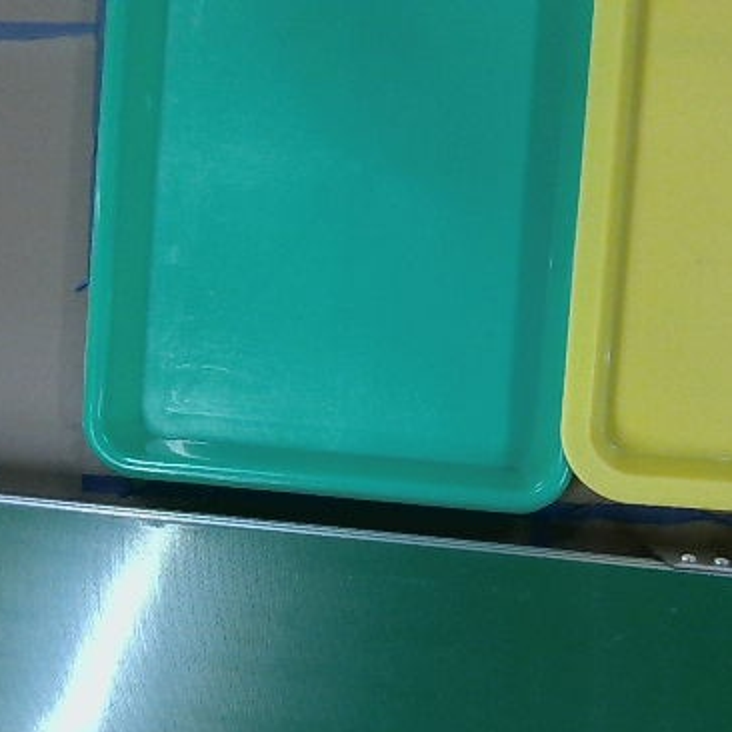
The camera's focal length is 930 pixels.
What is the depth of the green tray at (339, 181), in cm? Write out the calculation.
True size ≈ 24.1 cm
Opposite edges: (95, 233), (571, 256)
Size in pixels = √((571 - 95)² + (256 - 233)²) = 477 px
Distance from the camera = focal length × true size / size in pixels = 930 × 24.1 / 477 = 47.0 cm
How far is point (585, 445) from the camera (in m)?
0.46
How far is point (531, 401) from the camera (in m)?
0.48
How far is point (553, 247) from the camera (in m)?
0.48
